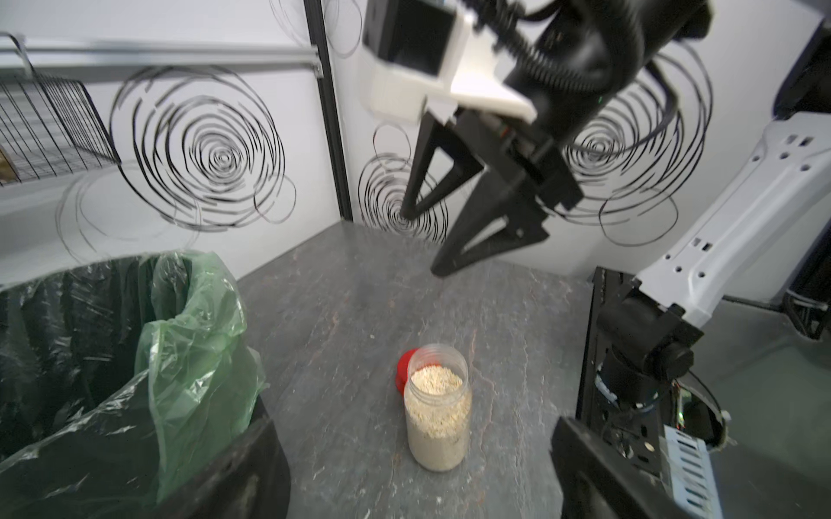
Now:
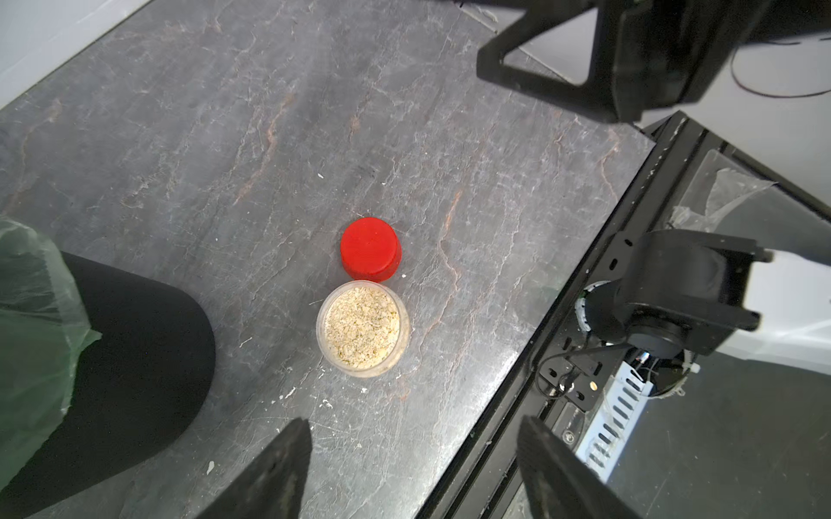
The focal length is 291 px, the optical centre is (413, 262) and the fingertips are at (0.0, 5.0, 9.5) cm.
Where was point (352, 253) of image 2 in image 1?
[407, 373]
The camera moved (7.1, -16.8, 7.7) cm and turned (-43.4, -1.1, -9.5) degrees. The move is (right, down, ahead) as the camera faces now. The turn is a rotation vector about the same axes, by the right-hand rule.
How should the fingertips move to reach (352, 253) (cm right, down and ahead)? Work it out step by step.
Match in image 1: (407, 373)
Lens distortion: small, but non-square pixels can throw off triangulation
Depth by eye: about 32.4 cm
Right of the camera = (x - centre x) * depth / focal length = (352 - 413) * 32.4 / 291 = -6.8 cm
Down from the camera = (y - centre y) * depth / focal length = (253 - 262) * 32.4 / 291 = -1.0 cm
From the fingertips = (right, down, depth) - fingertips = (-6.8, -1.0, 32.4) - (0.0, 5.0, 9.5) = (-6.8, -6.0, 22.9) cm
Would closing now pinch that exact spot? no
